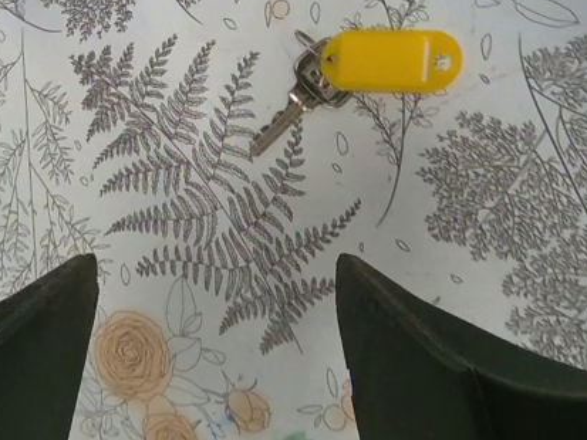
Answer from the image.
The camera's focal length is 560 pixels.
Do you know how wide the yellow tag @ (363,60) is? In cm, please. About 2.1 cm across.
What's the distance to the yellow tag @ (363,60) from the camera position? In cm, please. I'd estimate 20.1 cm.
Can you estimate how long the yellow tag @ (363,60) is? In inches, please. About 1.9 in.
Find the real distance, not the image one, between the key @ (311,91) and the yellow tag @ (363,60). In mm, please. Looks like 22 mm.
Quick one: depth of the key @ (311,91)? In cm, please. Maybe 21.3 cm.
